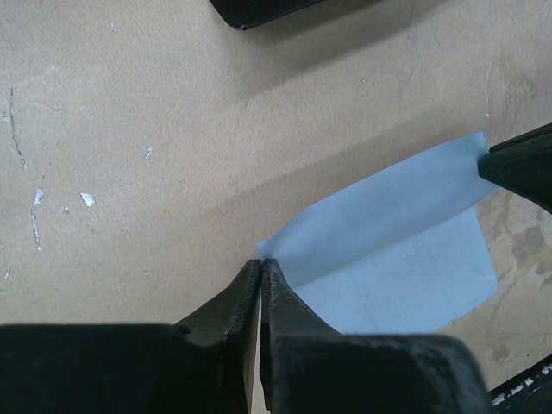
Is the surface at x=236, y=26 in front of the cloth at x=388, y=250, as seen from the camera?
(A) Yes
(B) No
(A)

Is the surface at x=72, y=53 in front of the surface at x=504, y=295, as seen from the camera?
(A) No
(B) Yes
(B)

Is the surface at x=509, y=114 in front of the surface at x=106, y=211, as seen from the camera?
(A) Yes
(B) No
(B)

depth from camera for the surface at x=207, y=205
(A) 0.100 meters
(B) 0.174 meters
(B)

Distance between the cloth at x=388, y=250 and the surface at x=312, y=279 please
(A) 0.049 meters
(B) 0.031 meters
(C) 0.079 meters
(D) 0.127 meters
(A)

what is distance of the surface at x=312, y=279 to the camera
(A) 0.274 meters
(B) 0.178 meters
(B)

